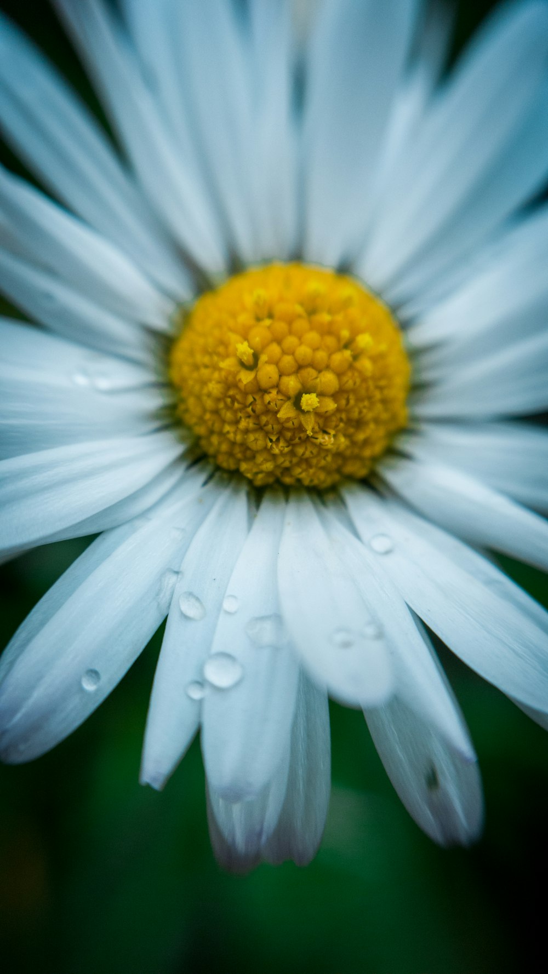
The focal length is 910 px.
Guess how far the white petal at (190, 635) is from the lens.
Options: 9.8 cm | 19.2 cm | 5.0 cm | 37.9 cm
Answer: 5.0 cm
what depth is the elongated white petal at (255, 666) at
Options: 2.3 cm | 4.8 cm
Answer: 4.8 cm
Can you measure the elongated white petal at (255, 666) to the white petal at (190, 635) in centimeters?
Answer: 0.4 cm
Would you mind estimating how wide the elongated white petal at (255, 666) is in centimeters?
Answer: 0.5 cm
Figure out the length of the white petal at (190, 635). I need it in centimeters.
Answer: 1.7 cm
